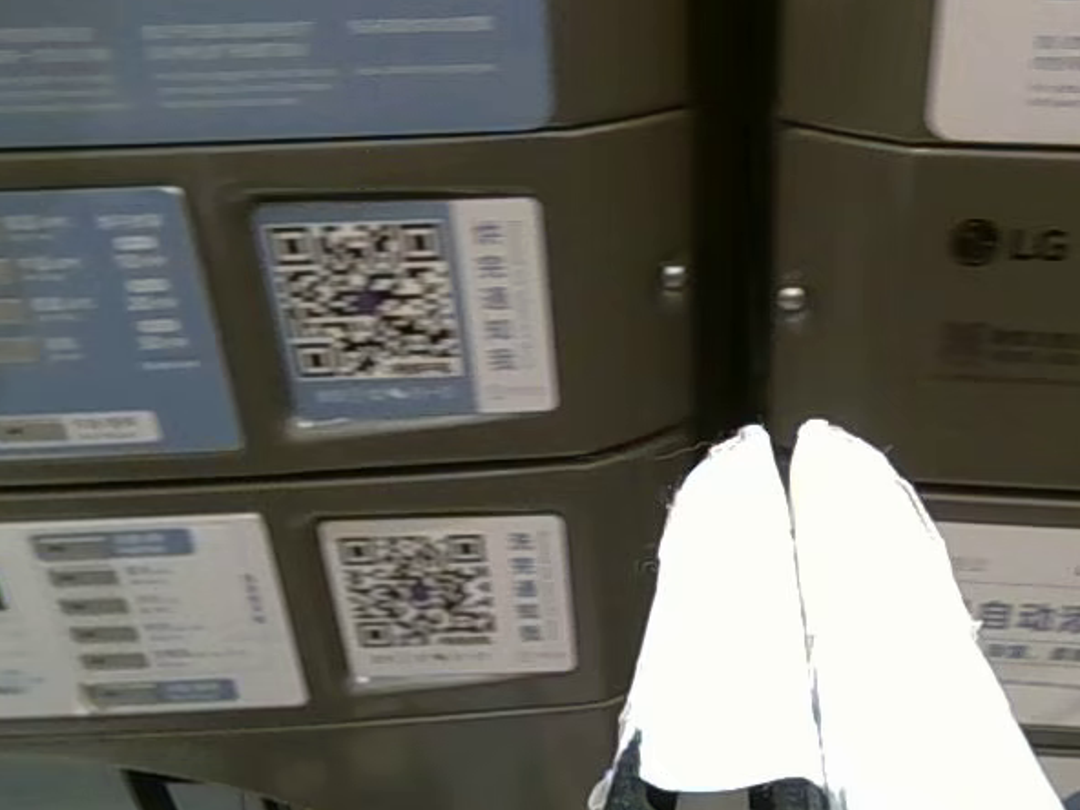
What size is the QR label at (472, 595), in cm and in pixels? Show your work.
Actual size ≈ 9.9 cm
Endpoints: (335, 603), (568, 591)
Apparent size = √((568 − 335)² + (603 − 591)²) = 233 px
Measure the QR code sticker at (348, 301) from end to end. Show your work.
Actual size ≈ 6.4 cm
Endpoints: (278, 303), (455, 298)
Apparent size = √((455 − 278)² + (303 − 298)²) = 177 px
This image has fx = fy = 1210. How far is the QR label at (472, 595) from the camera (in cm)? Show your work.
Depth = focal length × actual size ÷ apparent size = 1210 × 9.9 ÷ 233 = 51.4 cm
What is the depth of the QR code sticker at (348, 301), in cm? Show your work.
Depth = focal length × actual size ÷ apparent size = 1210 × 6.4 ÷ 177 = 43.8 cm
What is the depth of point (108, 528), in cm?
48.0
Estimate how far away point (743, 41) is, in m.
0.423
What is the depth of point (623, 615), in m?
0.536
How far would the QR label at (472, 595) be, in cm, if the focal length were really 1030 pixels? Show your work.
Depth = focal length × actual size ÷ apparent size = 1030 × 9.9 ÷ 233 = 43.8 cm
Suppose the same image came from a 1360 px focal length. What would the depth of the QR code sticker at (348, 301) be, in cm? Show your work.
Depth = focal length × actual size ÷ apparent size = 1360 × 6.4 ÷ 177 = 49.2 cm
